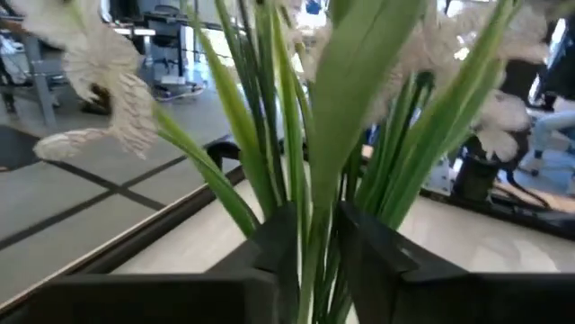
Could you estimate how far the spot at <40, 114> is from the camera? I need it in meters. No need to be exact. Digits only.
2.66
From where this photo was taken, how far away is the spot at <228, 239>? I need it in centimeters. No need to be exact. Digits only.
36
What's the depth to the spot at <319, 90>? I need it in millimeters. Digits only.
93
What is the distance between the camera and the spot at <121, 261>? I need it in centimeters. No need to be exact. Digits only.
30
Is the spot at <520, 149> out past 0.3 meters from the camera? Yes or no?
Yes.
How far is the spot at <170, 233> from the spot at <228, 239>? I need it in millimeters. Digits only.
71
